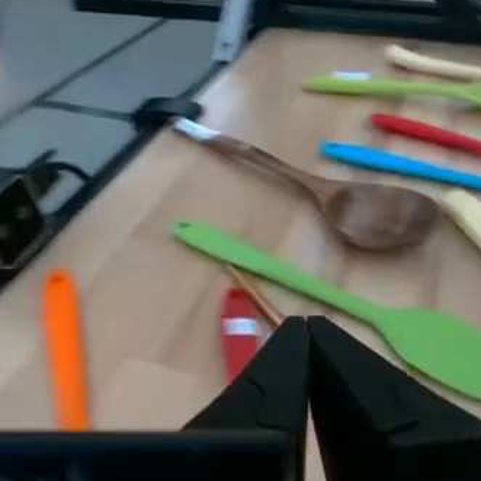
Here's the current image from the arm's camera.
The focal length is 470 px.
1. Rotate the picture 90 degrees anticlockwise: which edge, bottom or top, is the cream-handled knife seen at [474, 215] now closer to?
top
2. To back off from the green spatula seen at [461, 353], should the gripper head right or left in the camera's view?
left
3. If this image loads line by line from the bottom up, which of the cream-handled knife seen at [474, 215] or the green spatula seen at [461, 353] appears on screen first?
the green spatula
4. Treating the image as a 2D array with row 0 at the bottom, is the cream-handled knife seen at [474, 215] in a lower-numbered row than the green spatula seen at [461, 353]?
no
